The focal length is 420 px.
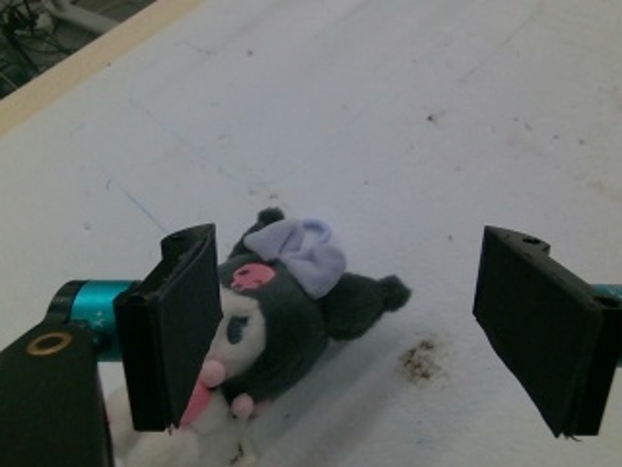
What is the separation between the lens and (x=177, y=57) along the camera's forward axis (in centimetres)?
34.2

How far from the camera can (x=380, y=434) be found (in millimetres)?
185

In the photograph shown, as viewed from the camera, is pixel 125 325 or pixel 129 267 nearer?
pixel 125 325

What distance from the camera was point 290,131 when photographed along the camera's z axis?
283 millimetres

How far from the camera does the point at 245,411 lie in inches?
6.48

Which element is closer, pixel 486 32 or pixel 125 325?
pixel 125 325

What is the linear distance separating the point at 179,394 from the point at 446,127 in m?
0.238

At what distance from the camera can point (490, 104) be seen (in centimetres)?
27.3

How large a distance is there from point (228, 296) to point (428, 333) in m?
0.099

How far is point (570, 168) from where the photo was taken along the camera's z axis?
0.241 metres

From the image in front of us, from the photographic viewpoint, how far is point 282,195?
0.842 ft

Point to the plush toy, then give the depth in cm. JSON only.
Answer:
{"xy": [284, 312], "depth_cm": 16.5}

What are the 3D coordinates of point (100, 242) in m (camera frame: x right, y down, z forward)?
(-0.130, 0.005, 0.258)

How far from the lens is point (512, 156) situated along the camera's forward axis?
0.820 feet

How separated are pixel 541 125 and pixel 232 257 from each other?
204 millimetres

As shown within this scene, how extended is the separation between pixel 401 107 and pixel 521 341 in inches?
8.72

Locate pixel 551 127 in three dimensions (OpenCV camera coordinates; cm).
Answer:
(14.6, -6.5, 25.7)

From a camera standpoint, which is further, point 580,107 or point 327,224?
point 580,107
